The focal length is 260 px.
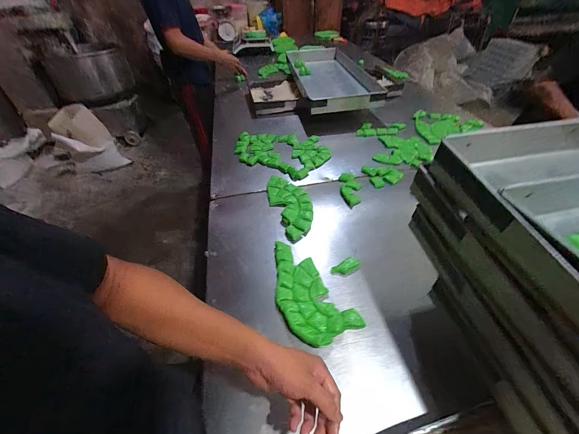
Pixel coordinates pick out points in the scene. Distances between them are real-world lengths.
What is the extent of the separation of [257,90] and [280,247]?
1.256 metres

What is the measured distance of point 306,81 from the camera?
1.541 meters

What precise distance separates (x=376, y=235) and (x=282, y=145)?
0.588 meters

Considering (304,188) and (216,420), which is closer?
(216,420)

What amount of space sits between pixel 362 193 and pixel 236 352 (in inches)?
25.93

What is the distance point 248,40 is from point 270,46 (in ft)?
0.698

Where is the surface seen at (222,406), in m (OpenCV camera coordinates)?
(-0.117, 0.333, 0.453)

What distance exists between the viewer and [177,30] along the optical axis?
1.507 meters

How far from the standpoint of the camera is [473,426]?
1.336 ft

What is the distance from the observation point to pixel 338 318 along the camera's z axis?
538 mm

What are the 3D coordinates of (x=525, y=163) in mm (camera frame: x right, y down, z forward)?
(444, -101, 485)

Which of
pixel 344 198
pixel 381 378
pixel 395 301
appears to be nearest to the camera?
pixel 381 378

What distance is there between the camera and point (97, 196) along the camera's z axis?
238.8 centimetres

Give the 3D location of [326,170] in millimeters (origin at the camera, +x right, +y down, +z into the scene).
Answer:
(136, -170, 946)

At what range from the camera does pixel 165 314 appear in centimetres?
33.5

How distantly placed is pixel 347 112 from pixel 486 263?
990 mm

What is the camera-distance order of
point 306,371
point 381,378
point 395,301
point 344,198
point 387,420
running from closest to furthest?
point 306,371 < point 387,420 < point 381,378 < point 395,301 < point 344,198

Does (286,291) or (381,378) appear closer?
(381,378)

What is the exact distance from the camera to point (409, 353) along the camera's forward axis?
51.7 centimetres

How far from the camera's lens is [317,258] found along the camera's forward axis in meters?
0.679

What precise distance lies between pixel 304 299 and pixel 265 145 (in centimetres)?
74.1

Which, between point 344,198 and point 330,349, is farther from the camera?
point 344,198

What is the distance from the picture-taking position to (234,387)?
46.9 cm
